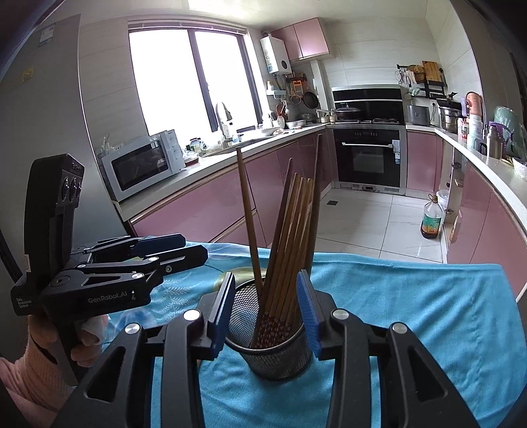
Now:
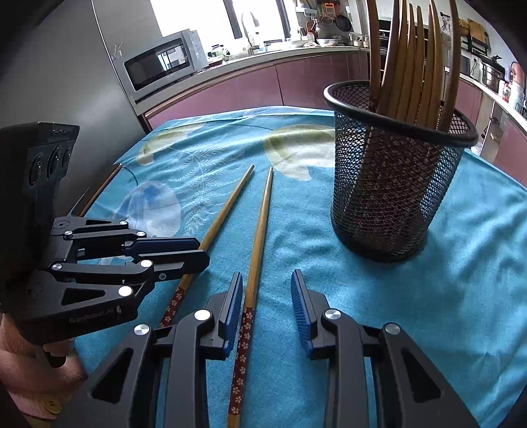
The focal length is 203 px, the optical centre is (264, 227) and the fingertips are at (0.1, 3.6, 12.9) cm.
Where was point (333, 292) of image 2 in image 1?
[241, 396]
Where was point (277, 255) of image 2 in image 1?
[214, 374]
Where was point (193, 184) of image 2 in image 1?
[168, 319]
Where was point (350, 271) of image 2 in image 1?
[252, 385]
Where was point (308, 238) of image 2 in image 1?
[232, 366]
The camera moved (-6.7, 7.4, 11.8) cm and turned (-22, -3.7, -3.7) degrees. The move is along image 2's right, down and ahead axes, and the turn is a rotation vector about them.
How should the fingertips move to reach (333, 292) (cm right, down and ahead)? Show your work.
Match in image 1: (241, 396)
Lens distortion: too large to triangulate
Depth by eye ≈ 11.8 cm
Right of the camera ≈ 4.4 cm
Down from the camera ≈ 4.1 cm
Offset = (right, down, depth) - fingertips = (4.4, 4.1, 11.8) - (0.1, 3.6, 12.9) = (4.3, 0.5, -1.1) cm
Between the fingers? maybe
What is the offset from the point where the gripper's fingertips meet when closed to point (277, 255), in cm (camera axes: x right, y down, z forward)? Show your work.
Match in image 1: (214, 374)
Lens distortion: too large to triangulate
Depth by eye ≈ 14.5 cm
Right of the camera = (x - centre x) · depth / focal length = (277 - 264) · 14.5 / 203 = 0.9 cm
Down from the camera = (y - centre y) · depth / focal length = (255 - 227) · 14.5 / 203 = 2.0 cm
Offset = (right, down, depth) - fingertips = (0.9, 2.0, 14.5) - (0.1, 3.6, 12.9) = (0.8, -1.6, 1.6) cm
Between the fingers? no
